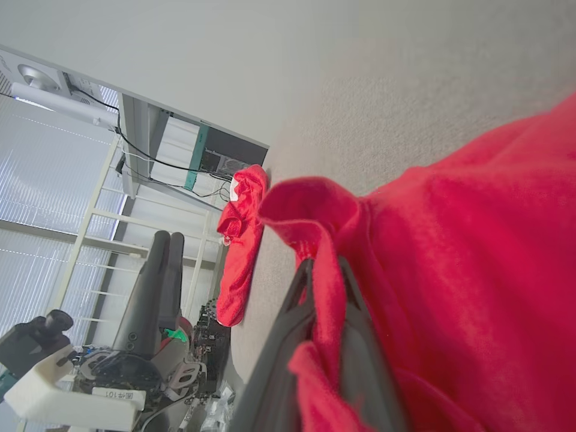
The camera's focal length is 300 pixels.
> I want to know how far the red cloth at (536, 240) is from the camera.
7.6 centimeters
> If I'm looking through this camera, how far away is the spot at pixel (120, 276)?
212.9 centimeters
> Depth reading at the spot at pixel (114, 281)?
211.2 centimeters
